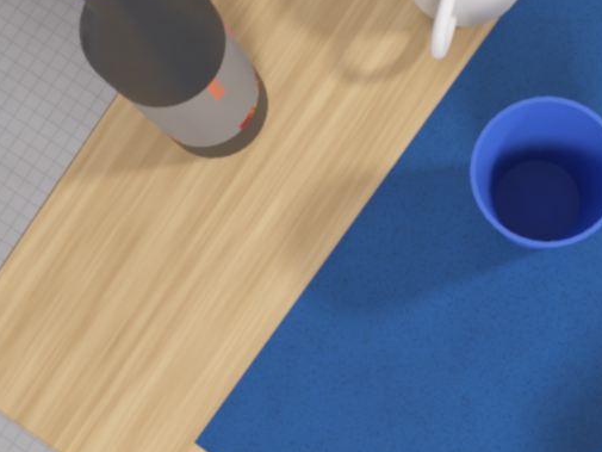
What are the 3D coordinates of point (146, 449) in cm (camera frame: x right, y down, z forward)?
(-10.5, 15.2, 83.8)

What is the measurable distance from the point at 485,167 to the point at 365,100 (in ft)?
0.42

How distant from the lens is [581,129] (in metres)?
0.74

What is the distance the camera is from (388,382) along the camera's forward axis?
2.694ft

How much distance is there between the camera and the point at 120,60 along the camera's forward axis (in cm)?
65.7

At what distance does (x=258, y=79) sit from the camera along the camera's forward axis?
32.53 inches

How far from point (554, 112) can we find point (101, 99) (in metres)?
1.00

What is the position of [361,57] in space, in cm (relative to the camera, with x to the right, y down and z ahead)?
(4.3, -11.8, 85.6)

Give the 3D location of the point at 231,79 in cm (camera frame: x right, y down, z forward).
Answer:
(-4.2, -8.9, 74.3)

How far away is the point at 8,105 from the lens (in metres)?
1.65

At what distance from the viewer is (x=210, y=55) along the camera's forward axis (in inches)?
27.00

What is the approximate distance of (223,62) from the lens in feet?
2.34

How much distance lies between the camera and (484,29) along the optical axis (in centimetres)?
84.7

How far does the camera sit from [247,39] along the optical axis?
87.0 cm
